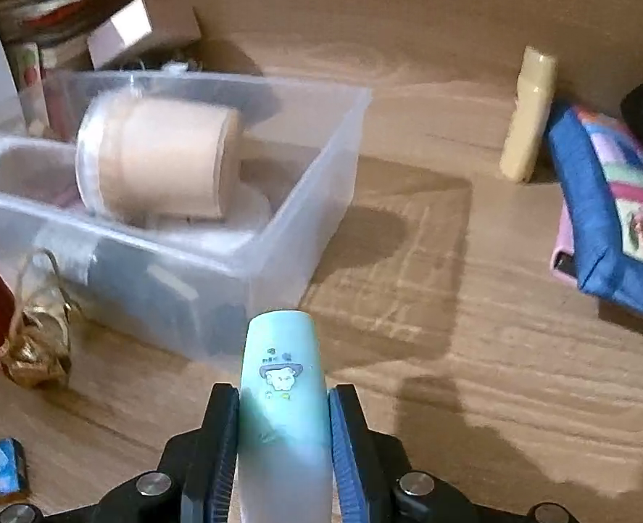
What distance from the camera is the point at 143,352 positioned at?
7.68 inches

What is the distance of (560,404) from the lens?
0.585 feet

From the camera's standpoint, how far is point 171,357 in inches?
7.64

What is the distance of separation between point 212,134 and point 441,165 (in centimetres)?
20.4

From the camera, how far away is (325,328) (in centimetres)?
21.0

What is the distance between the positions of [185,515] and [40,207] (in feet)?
0.476

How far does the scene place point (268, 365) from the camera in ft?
0.390

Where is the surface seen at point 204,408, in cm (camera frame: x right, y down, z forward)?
(-4.8, 6.1, 17.5)

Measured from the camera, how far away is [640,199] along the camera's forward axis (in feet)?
0.634

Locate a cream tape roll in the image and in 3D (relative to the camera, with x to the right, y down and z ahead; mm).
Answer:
(156,159), at (-69, -44, 179)

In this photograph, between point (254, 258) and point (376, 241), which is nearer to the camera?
point (254, 258)

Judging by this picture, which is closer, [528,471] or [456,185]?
[528,471]

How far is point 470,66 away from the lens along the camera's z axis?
1.048 feet

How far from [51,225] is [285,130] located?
0.533 ft

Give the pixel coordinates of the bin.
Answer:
[323,214]

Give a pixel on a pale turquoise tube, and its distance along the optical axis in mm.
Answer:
(285, 431), 106 mm

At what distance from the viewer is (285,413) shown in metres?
0.108

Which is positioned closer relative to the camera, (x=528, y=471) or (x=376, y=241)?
(x=528, y=471)

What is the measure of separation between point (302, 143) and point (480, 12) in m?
0.177

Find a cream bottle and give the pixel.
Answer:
[530,116]

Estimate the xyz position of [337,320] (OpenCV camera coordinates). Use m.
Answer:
(0.008, 0.028, 0.214)

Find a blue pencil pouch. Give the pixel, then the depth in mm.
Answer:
[642,228], 182 mm
